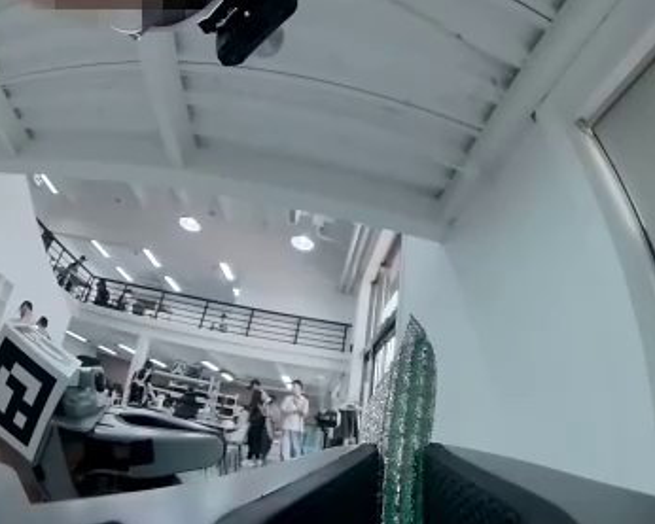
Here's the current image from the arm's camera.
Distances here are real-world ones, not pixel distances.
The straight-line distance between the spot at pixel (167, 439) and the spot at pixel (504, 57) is 1802 mm.
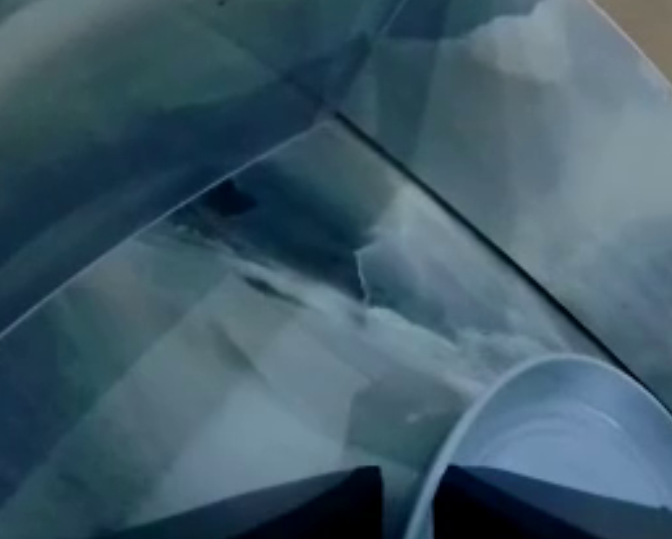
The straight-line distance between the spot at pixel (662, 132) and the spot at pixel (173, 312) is 210 mm.
